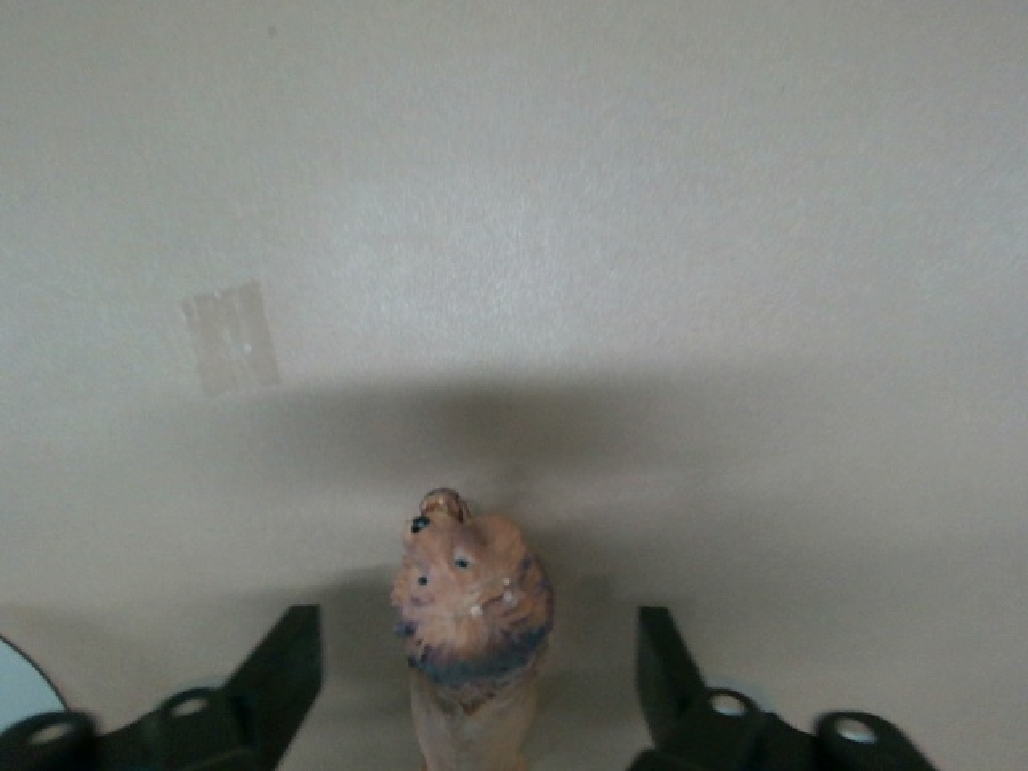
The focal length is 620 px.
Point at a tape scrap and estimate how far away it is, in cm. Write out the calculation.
Pixel: (230, 338)
Edges: (219, 290), (243, 391)
Span in the image = sqrt((243 - 219)^2 + (391 - 290)^2) = 104 px
True span: about 2.9 cm
Depth = focal length * true span / span in the image = 620 * 2.9 / 104 = 17.3 cm
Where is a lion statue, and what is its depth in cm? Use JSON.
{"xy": [473, 604], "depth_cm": 10.6}
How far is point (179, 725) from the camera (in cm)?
10.3
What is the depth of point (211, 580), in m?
0.183
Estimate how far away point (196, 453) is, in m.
0.180
